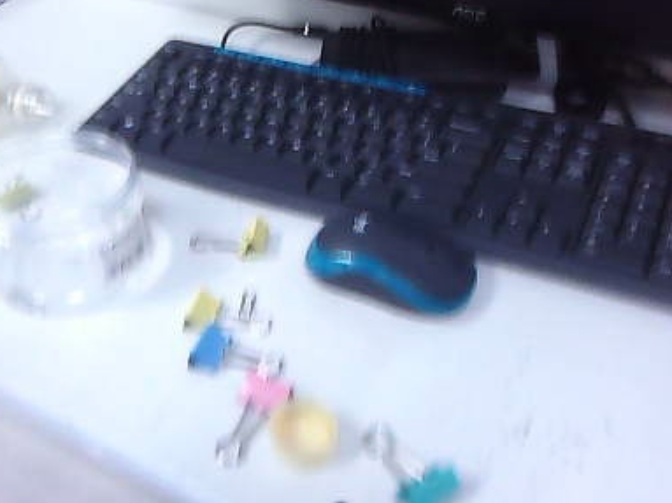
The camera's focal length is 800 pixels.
Between the mouse @ [383, 256] and the pink clip @ [265, 391], which has the smaller pixel column number, counting from the image's left edge: the pink clip @ [265, 391] or the mouse @ [383, 256]?
the pink clip
When swapping the mouse @ [383, 256] and the pink clip @ [265, 391], which object travels toward the left of the frame: the mouse @ [383, 256] or the pink clip @ [265, 391]?
the mouse
